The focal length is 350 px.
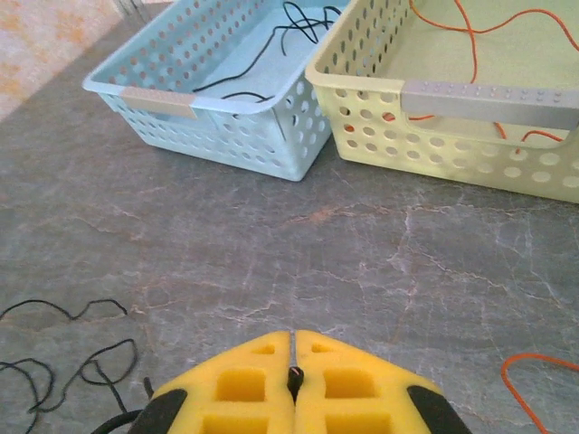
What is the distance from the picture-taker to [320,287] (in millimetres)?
225

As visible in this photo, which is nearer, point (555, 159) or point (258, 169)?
point (555, 159)

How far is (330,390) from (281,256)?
0.177 m

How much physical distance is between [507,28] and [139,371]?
0.407 meters

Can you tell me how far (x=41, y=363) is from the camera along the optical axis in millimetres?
249

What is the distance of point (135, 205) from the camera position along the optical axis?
1.057 feet

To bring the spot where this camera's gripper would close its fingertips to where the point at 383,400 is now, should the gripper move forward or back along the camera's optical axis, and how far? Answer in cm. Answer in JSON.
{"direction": "back", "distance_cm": 3.3}

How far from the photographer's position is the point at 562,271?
0.191 meters

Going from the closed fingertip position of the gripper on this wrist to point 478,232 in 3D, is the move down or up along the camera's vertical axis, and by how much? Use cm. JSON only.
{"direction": "up", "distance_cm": 2.4}

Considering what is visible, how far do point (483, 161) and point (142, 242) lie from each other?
0.259 meters

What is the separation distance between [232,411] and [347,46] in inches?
9.93

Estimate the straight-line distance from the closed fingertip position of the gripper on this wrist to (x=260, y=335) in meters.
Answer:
0.132

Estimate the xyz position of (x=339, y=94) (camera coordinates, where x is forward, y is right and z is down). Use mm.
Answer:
(216, 28, -73)

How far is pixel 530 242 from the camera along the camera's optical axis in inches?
8.06

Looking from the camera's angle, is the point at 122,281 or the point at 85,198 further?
the point at 85,198

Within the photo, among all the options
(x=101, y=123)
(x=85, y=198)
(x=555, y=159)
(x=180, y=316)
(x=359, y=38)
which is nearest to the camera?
(x=555, y=159)

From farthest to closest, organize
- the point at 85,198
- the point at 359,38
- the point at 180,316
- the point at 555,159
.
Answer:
the point at 85,198
the point at 359,38
the point at 180,316
the point at 555,159

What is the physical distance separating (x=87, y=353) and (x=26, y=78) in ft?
1.732

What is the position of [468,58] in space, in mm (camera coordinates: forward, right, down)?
(306, 153, -136)

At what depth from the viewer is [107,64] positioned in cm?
31.7

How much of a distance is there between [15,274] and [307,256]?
0.883ft

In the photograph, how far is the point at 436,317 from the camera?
0.641 ft

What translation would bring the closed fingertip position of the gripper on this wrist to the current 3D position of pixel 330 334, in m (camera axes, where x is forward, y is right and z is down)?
(0.113, 0.022, 0.035)

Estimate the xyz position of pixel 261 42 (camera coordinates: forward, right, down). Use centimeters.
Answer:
(42.9, -3.8, -21.0)

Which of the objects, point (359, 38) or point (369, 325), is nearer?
point (369, 325)

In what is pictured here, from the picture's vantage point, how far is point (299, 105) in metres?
0.239

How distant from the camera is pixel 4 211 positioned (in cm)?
37.7
